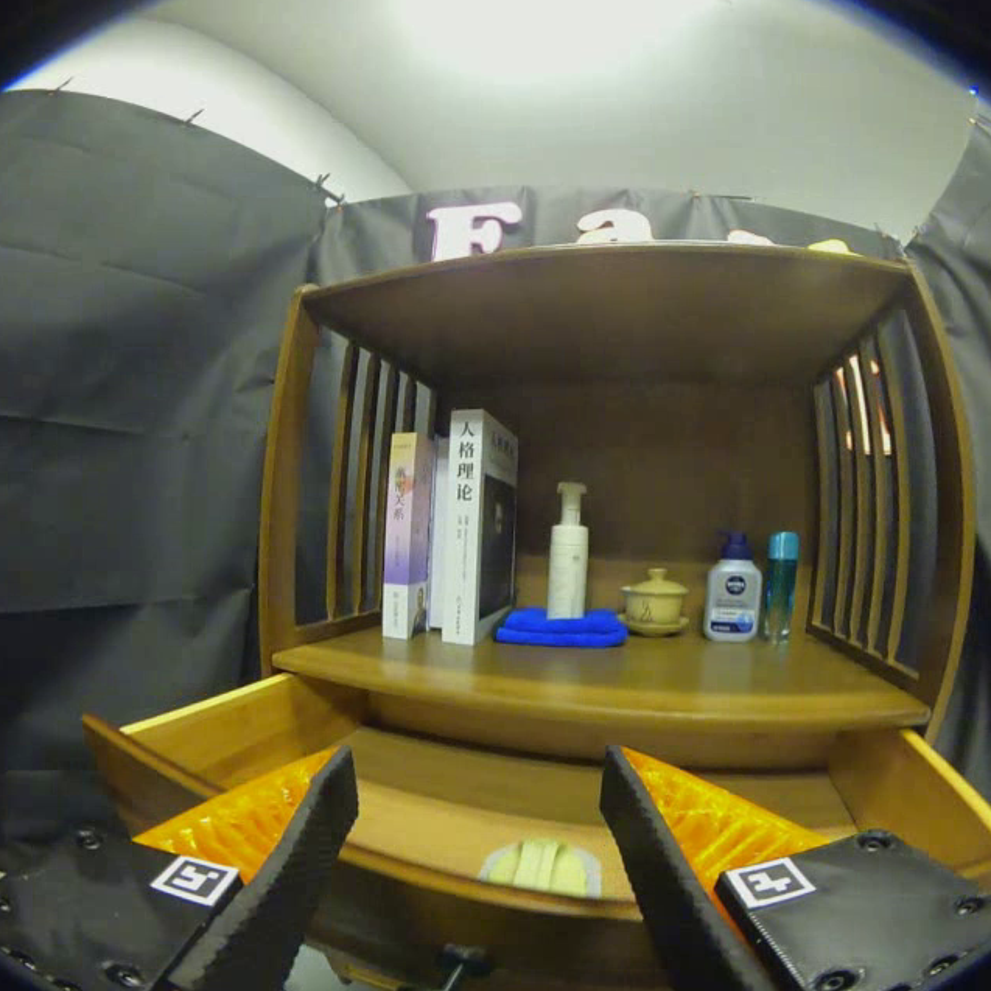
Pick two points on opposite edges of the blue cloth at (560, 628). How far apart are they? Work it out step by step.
Physical span ≈ 12.7 cm
Edges: (498, 628), (624, 628)
Span in the image = 624 - 498 = 126 px
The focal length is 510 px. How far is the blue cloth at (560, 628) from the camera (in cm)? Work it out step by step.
Distance from the camera = focal length * physical span / span in the image = 510 * 12.7 / 126 = 51.4 cm
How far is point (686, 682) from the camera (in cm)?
36.7
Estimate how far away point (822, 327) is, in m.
0.370
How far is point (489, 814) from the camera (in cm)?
33.2
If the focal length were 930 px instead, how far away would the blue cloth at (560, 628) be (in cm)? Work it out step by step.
Distance from the camera = focal length * physical span / span in the image = 930 * 12.7 / 126 = 93.7 cm
